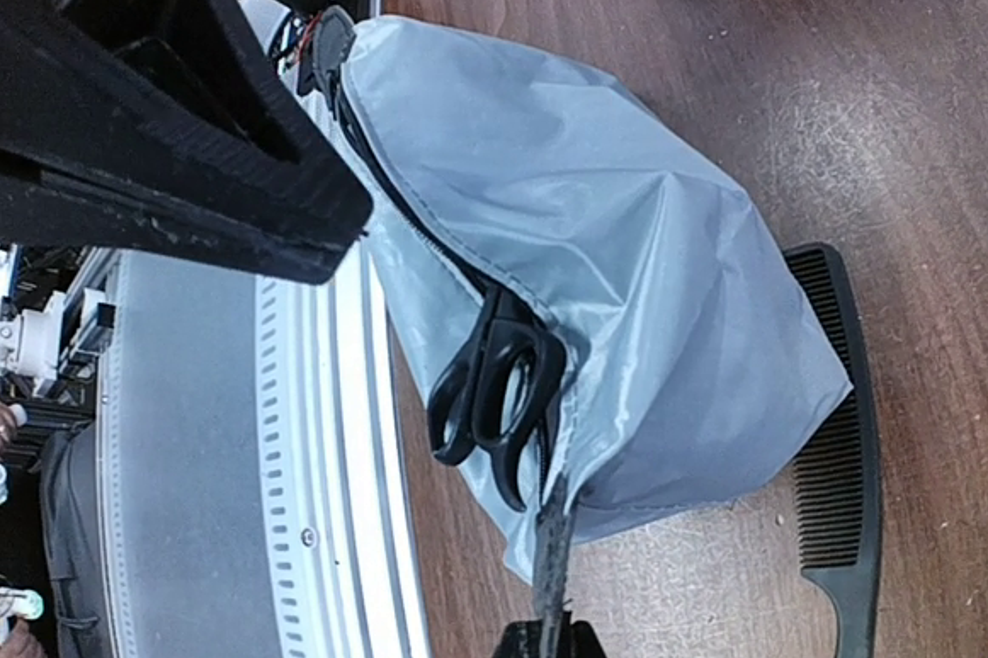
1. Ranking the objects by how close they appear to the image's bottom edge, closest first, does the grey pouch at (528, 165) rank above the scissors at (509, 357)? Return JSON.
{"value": "no"}
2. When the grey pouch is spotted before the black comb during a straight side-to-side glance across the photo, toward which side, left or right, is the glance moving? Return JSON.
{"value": "right"}
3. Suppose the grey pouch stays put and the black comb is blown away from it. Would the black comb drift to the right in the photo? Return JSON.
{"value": "yes"}
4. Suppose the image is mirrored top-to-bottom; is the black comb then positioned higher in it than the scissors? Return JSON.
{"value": "yes"}
